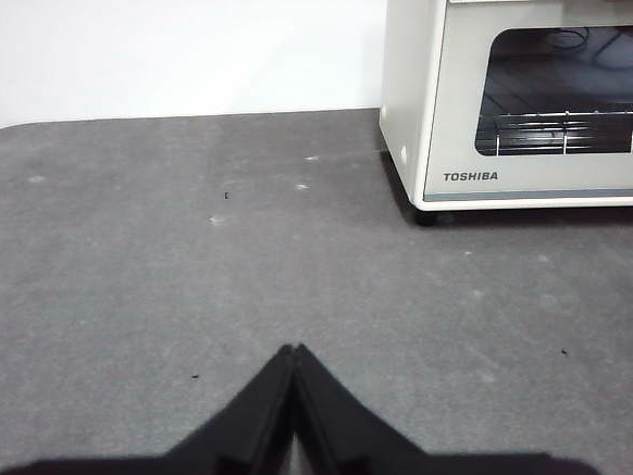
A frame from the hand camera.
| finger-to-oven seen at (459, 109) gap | 29.2 centimeters |
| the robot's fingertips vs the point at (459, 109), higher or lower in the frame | lower |
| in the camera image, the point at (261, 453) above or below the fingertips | below |
